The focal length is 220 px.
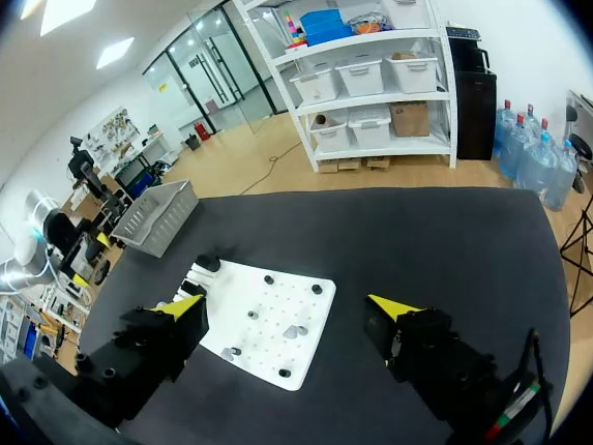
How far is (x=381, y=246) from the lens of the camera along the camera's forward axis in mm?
300

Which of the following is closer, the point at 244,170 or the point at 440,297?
the point at 440,297

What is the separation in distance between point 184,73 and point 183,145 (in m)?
1.580

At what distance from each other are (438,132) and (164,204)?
1.848m

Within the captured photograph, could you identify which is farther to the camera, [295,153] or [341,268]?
[295,153]

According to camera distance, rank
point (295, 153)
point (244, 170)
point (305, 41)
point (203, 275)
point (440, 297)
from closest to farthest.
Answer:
point (440, 297)
point (203, 275)
point (305, 41)
point (295, 153)
point (244, 170)

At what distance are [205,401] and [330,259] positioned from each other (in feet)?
0.972

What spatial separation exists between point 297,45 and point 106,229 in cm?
318.2

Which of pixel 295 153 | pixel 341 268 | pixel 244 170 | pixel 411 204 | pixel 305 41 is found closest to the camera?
pixel 341 268

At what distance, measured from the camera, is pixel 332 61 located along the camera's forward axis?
4.561ft

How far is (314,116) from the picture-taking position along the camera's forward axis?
5.127 feet

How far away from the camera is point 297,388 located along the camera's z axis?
0.205 meters

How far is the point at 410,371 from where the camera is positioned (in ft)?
0.191

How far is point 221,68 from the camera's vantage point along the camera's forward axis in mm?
2371

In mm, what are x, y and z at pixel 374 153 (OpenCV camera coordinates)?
(568, -504, 1480)

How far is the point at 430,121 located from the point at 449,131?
0.197 m

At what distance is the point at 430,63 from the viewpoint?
80.3 centimetres

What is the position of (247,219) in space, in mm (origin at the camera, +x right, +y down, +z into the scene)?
(-104, -6, 464)

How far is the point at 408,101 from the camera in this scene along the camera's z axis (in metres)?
1.219

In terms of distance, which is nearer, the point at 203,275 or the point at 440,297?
the point at 440,297

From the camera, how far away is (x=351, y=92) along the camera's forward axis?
1216 millimetres

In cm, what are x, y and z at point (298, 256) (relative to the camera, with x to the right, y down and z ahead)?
(0.3, 5.4, 34.8)

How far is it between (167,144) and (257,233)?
456.2 cm
